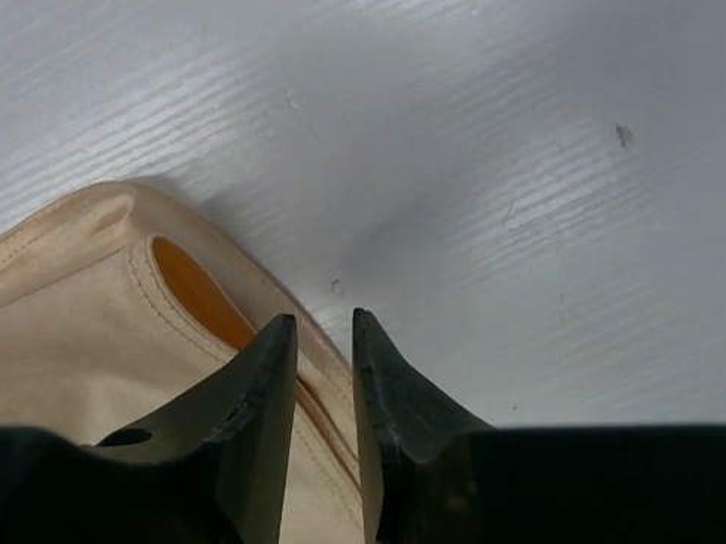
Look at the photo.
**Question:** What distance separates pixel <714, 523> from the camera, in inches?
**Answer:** Its depth is about 1.2 inches.

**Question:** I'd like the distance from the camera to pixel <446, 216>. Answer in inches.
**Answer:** Its depth is about 6.8 inches.

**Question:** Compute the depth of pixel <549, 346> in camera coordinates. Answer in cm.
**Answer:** 18.9 centimeters or so.

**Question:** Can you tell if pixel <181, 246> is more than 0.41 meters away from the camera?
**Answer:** No

